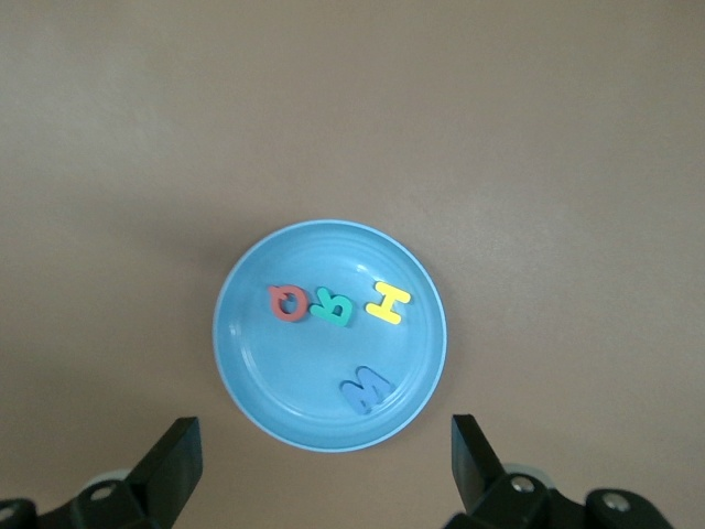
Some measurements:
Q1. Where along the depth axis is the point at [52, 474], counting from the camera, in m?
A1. 0.405 m.

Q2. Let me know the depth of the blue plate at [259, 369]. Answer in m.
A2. 0.380 m.

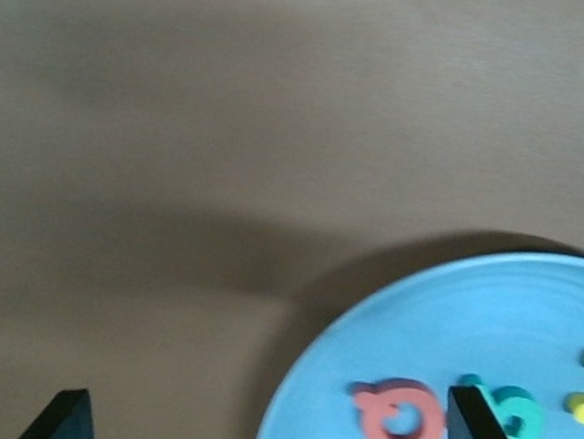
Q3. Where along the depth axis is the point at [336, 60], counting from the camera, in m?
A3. 0.219 m.

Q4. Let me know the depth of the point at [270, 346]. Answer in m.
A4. 0.249 m.

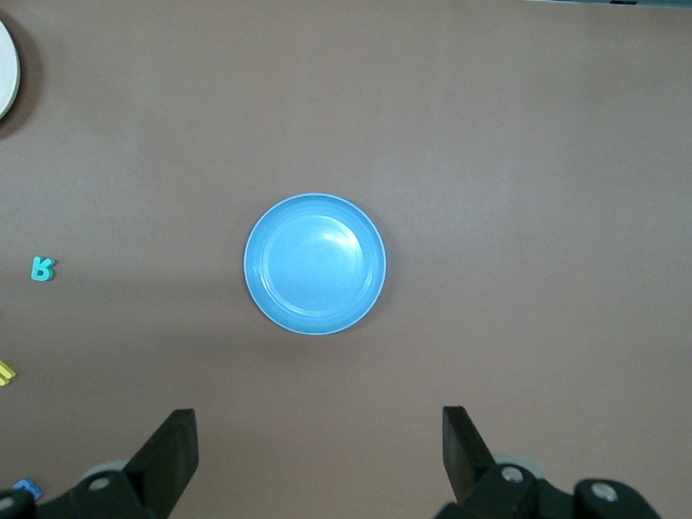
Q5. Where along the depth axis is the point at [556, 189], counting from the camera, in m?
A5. 0.593 m.

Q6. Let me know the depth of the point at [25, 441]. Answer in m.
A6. 0.623 m.

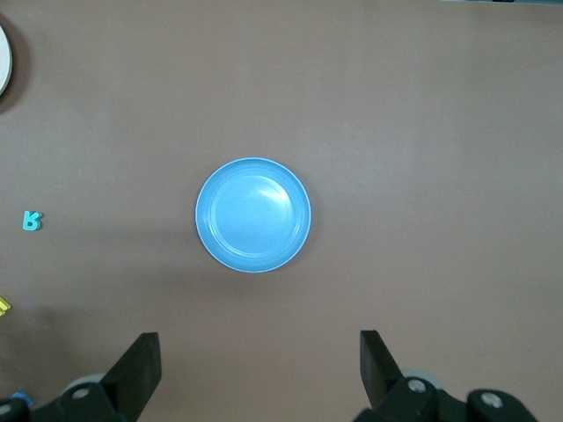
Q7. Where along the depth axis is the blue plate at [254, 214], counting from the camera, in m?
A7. 0.599 m.

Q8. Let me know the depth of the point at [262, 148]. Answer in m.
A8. 0.599 m.

